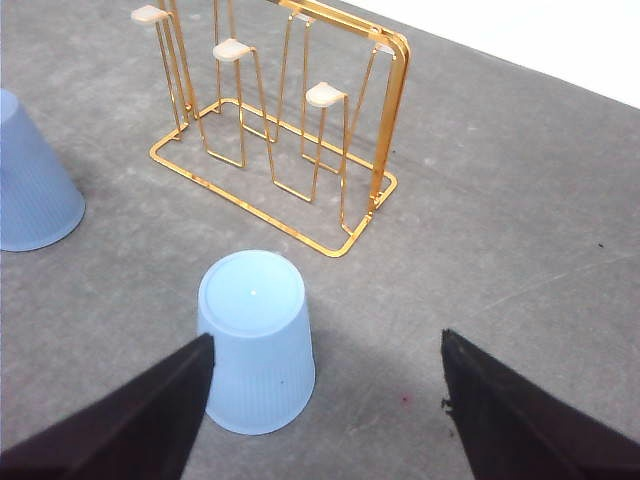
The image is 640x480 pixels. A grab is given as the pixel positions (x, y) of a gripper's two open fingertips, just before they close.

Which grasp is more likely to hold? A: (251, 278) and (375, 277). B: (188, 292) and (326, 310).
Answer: B

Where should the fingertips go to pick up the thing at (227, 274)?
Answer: [[181, 337], [323, 326]]

